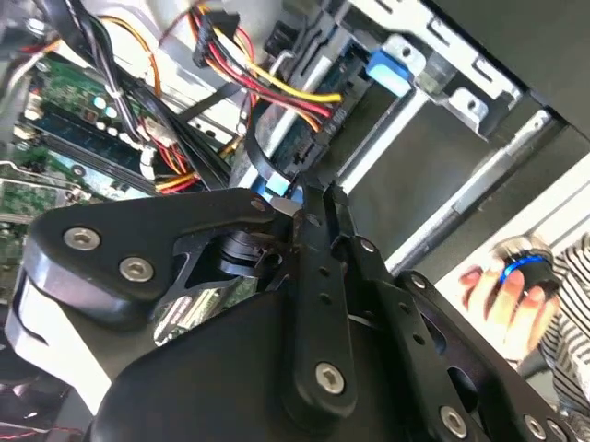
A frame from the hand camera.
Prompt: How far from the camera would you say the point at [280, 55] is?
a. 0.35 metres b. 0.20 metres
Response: b.

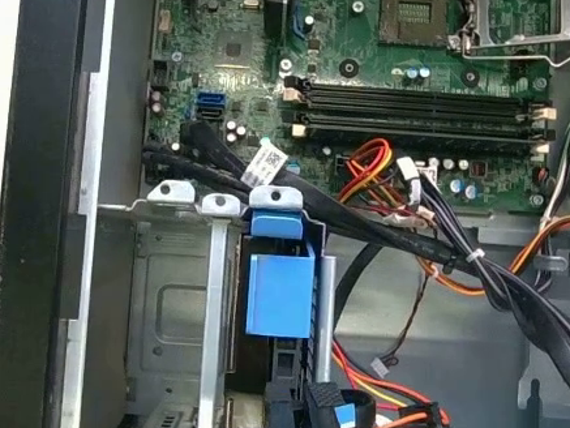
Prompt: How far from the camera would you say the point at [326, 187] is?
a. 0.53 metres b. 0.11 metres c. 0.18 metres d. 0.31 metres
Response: d.

